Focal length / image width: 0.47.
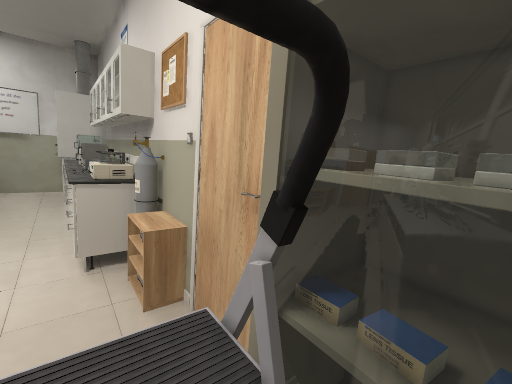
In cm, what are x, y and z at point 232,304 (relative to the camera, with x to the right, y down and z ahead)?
(-4.3, 20.8, 46.5)

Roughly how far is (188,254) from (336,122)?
6.165 ft

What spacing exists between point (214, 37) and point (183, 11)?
61.4cm

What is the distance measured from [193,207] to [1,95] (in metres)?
6.00

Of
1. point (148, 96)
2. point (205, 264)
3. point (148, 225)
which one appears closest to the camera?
point (205, 264)

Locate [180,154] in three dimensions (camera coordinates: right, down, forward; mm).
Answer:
(-610, -303, 2029)

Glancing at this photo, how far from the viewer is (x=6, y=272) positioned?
225.6cm

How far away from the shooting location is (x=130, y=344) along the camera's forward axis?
42.0cm

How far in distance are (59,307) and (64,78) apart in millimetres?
5763

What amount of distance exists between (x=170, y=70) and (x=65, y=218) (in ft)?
10.62

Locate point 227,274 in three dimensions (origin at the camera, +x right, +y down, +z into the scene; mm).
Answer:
(-171, 495, 1508)

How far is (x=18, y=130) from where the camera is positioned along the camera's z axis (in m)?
5.26

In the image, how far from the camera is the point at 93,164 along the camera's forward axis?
2.33 metres

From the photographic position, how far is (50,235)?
3192 mm

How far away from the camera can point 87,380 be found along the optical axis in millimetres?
350

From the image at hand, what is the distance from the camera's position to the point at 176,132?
6.833ft

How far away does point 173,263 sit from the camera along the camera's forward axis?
1.94 meters

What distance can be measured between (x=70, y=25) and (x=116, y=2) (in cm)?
153.7

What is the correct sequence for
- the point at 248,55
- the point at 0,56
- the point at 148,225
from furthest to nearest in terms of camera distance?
the point at 0,56 > the point at 148,225 > the point at 248,55

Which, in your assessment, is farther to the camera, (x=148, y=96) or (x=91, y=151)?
(x=91, y=151)

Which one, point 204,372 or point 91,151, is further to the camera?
point 91,151

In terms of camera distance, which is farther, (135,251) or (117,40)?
(117,40)

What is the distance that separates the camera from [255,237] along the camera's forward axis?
1.28 metres
